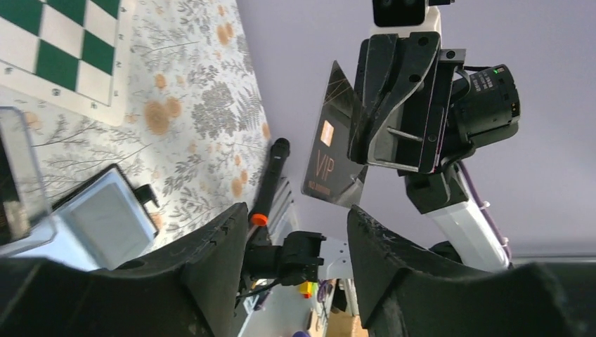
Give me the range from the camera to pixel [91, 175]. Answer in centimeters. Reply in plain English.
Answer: Looks like 30.8 centimeters.
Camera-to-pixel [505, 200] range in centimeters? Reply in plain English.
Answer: Around 75.3 centimeters.
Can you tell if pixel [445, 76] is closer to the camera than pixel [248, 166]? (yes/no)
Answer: yes
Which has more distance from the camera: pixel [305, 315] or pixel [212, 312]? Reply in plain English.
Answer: Pixel [305, 315] is more distant.
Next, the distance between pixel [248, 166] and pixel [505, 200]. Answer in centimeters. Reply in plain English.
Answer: Looks like 64.2 centimeters.
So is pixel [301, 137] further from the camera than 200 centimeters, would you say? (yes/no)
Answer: no
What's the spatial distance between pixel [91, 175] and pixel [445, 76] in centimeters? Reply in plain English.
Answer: It's about 34.5 centimeters.
